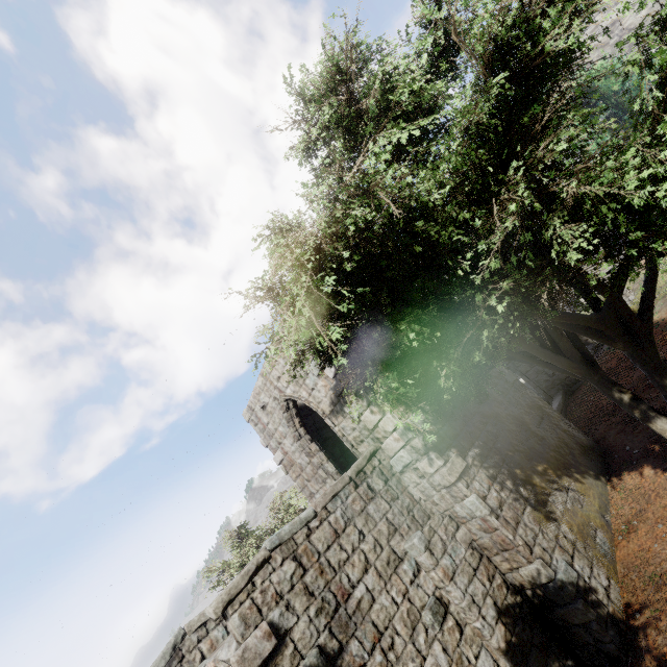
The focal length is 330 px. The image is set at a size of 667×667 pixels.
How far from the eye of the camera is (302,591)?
6078 millimetres

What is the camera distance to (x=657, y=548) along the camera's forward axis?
712 centimetres

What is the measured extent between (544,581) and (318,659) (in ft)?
15.5

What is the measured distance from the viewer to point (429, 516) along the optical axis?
8.13 m

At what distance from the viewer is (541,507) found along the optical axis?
799 cm

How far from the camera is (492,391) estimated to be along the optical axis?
420 inches

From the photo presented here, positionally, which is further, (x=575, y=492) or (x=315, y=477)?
(x=315, y=477)

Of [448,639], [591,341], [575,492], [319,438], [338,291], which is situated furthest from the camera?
[591,341]

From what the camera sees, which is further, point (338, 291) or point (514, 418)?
point (514, 418)

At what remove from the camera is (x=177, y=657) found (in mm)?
7113

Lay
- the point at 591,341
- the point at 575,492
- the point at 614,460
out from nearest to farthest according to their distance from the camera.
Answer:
1. the point at 575,492
2. the point at 614,460
3. the point at 591,341

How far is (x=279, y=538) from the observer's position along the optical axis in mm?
6531

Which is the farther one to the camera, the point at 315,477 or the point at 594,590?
the point at 315,477

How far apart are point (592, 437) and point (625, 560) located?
487cm

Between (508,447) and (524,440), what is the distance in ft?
2.98

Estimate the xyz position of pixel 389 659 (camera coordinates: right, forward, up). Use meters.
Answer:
(0.98, 5.87, -5.73)

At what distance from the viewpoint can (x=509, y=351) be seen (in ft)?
24.6

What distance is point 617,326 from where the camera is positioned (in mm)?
5828

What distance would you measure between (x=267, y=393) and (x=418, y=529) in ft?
20.9

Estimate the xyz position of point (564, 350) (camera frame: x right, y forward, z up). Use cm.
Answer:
(487, 704, -36)

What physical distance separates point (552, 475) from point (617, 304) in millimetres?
5552

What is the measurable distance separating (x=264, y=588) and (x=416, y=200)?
22.8ft

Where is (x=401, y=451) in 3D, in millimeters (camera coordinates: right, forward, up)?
(1703, 8320, -2951)
